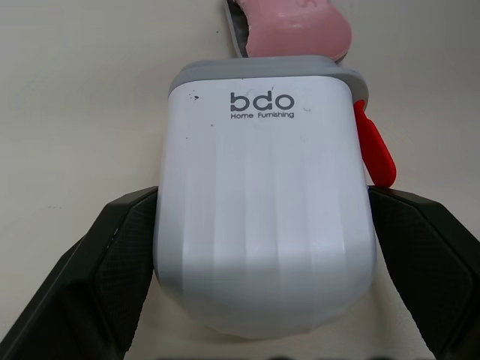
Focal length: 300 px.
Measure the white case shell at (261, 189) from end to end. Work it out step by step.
Physical span ≈ 7.5 cm
Endpoints: (256, 77), (268, 337)
Apparent span = √((268 − 256)² + (337 − 77)²) = 260 px
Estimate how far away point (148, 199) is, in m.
0.085
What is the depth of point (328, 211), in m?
0.072
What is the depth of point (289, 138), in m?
0.084
